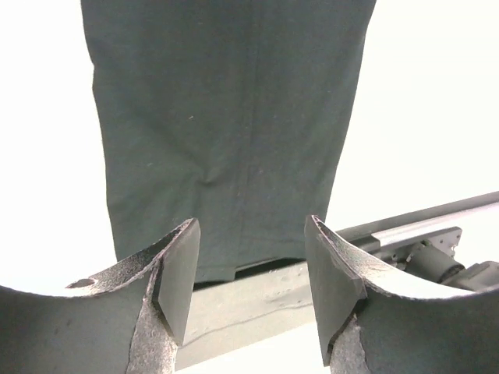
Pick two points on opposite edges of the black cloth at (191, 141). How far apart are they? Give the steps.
Actual size ≈ 24.9 cm
Endpoints: (103, 141), (344, 141)
Size in pixels = 344 - 103 = 241 px
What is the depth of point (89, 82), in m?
0.232
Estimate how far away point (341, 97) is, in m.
0.328
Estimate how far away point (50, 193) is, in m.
0.250
